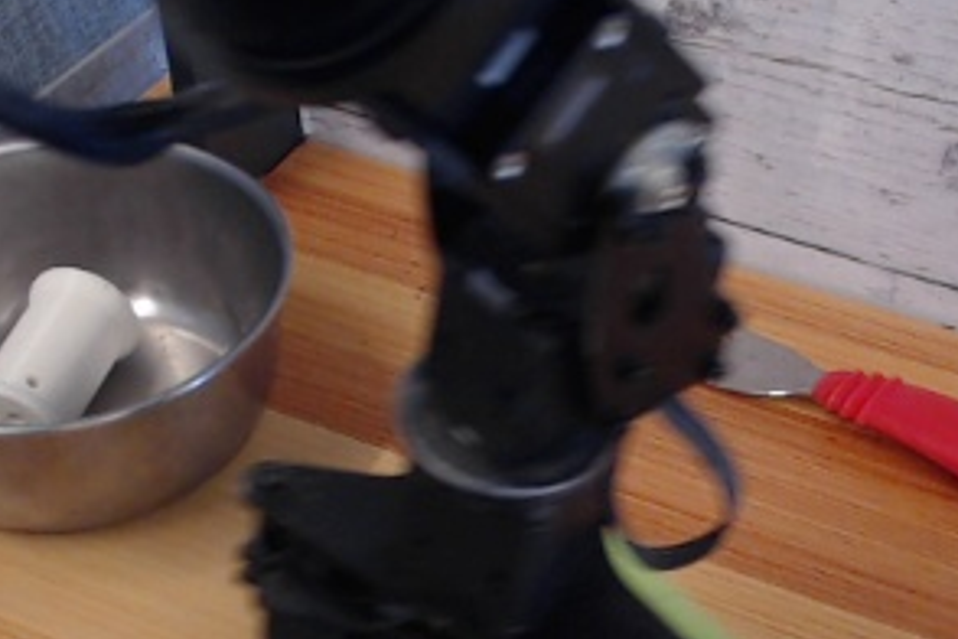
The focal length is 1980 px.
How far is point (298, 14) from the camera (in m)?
0.235
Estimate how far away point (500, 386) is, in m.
0.344
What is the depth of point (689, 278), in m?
0.335
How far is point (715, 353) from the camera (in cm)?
36.1
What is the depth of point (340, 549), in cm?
39.3
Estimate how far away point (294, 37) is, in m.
0.236
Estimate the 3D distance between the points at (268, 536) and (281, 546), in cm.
0.4
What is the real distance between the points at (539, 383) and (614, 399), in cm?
1.4
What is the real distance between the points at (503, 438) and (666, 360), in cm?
3.2
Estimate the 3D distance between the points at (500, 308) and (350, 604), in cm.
9.7
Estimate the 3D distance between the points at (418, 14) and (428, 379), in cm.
12.7
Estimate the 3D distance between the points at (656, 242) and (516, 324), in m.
0.030
